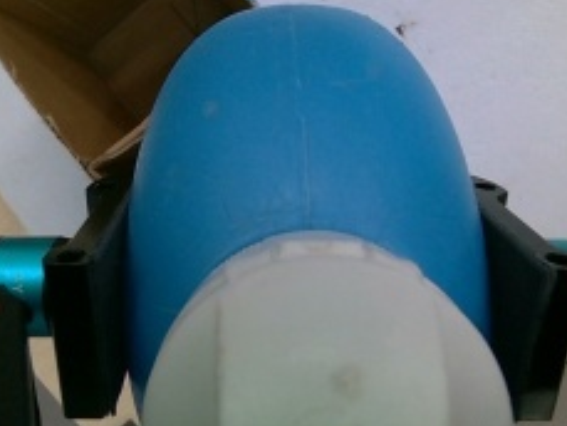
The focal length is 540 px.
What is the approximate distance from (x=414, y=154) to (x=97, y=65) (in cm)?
34.9

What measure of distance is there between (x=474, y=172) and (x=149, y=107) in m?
0.237

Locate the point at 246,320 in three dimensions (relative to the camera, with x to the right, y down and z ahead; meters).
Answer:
(-0.004, 0.012, 0.059)

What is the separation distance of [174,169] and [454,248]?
0.153 ft

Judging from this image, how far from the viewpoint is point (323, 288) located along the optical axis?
0.204 feet

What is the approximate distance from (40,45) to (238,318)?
0.281m

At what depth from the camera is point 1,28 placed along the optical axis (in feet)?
0.795

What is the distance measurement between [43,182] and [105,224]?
349 mm

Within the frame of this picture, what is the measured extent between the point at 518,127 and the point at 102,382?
1.198 ft

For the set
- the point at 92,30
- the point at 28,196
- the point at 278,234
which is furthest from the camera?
the point at 28,196

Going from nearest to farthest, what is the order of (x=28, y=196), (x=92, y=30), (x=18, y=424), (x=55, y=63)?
(x=18, y=424) → (x=55, y=63) → (x=92, y=30) → (x=28, y=196)

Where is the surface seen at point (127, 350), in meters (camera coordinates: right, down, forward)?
(-0.026, 0.023, 0.090)

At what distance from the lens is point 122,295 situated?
90 millimetres

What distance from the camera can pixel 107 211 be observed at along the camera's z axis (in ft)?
0.306

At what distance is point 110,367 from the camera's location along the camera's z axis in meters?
0.084

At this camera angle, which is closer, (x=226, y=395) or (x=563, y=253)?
(x=226, y=395)

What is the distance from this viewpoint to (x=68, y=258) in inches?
3.12

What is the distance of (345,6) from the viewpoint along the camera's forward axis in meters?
0.374

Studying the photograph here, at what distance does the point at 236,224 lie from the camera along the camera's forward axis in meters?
0.079

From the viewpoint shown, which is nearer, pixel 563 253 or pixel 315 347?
pixel 315 347

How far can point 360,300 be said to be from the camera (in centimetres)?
6.1

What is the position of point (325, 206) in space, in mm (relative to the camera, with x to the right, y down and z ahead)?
(6, -1, 79)

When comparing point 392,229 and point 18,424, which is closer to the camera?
point 18,424
